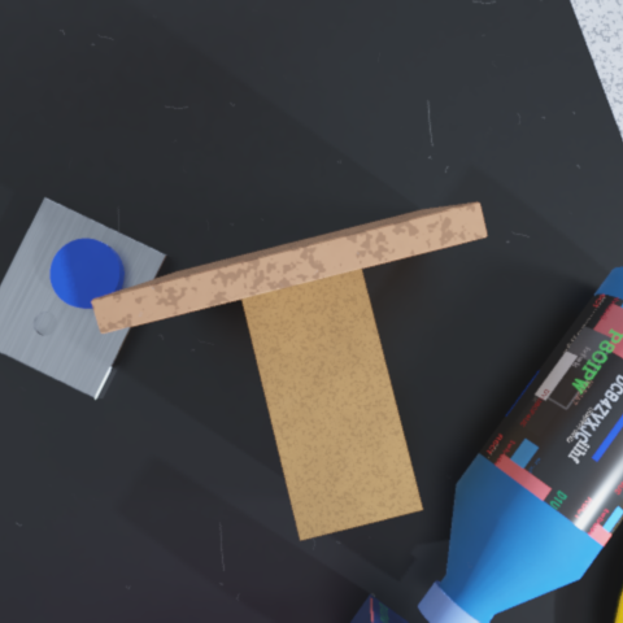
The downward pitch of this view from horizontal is 84 degrees.
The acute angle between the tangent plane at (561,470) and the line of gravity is 76 degrees.
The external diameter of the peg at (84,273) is 34 millimeters.
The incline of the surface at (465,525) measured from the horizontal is 64 degrees.
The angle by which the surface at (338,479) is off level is 0 degrees.
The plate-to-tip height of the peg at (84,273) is 7 millimeters.
